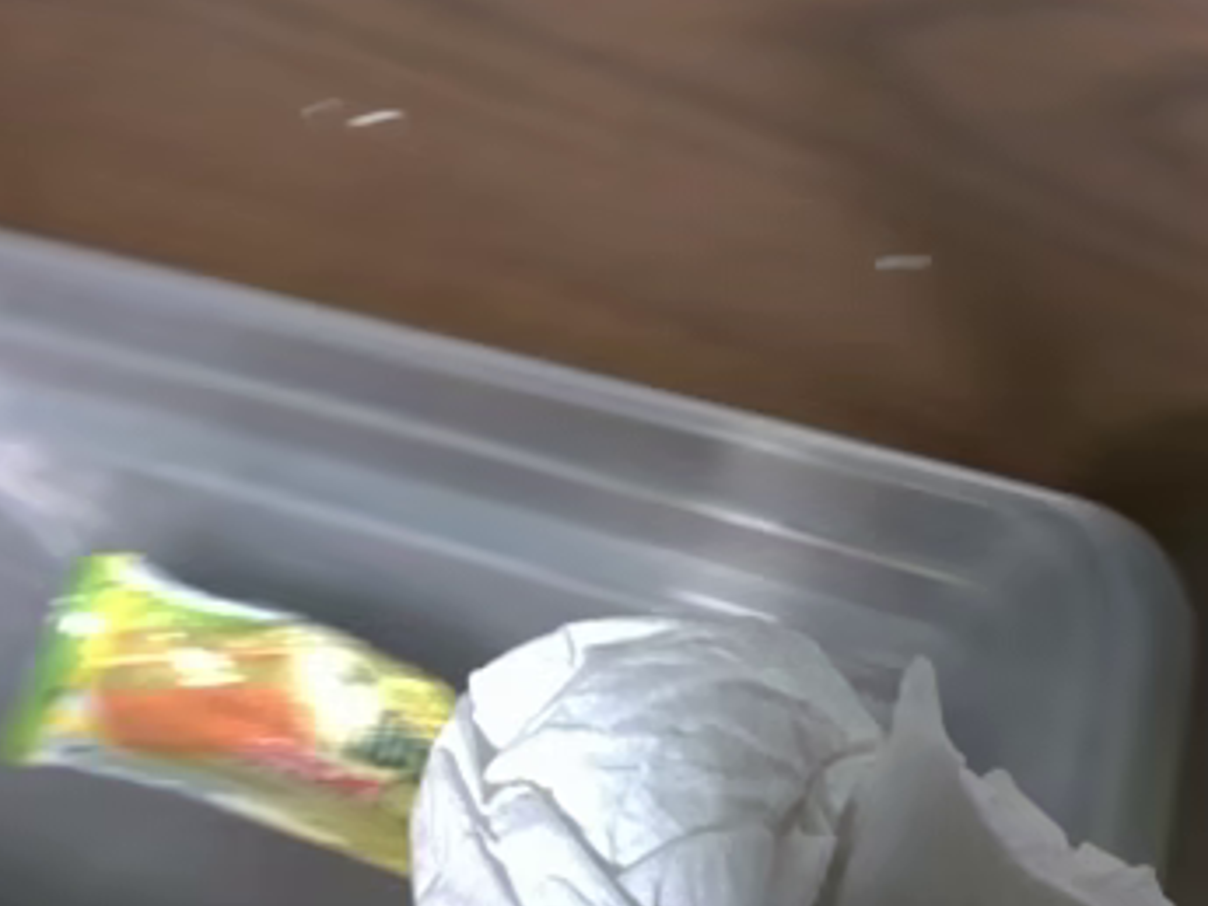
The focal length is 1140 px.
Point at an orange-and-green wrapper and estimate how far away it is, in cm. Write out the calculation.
Pixel: (204, 694)
Opposite edges: (207, 800), (261, 608)
Apparent span = √((261 - 207)² + (800 - 608)²) = 199 px
Physical span ≈ 4.4 cm
Distance = focal length · physical span / apparent span = 1140 · 4.4 / 199 = 25.2 cm
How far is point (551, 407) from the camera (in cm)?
30.0
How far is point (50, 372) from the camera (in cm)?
30.9
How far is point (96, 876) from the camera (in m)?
0.265
